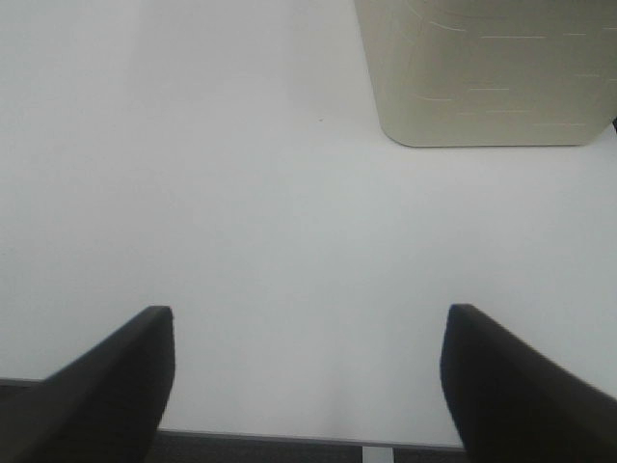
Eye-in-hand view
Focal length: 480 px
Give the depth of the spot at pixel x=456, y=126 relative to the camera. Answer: 38.6 cm
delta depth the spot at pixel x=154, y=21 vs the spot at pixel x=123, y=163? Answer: 9.7 cm
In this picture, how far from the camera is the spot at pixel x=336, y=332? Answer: 31.8 cm
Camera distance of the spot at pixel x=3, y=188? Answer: 36.7 cm
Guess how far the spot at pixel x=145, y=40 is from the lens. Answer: 46.7 cm
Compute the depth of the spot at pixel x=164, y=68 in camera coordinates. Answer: 44.7 cm
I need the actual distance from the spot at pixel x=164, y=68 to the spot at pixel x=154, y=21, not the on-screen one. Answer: 7.0 cm
